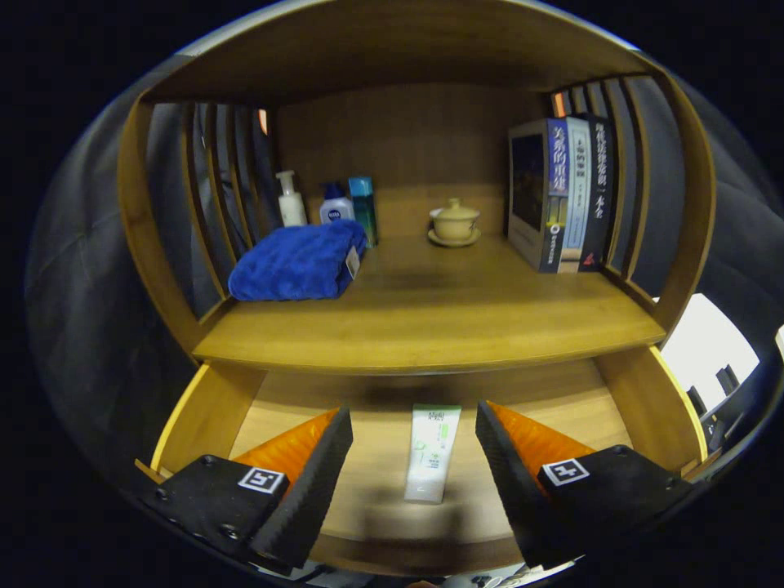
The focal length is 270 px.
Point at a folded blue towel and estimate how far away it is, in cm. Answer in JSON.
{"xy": [298, 263], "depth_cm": 31.5}
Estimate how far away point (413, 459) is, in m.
0.24
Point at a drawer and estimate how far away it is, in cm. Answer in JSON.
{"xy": [208, 412], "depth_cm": 23.1}
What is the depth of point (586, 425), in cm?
25.4
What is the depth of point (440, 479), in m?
0.22
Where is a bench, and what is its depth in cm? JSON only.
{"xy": [429, 327], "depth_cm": 26.9}
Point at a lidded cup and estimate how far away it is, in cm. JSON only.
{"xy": [454, 221], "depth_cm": 41.6}
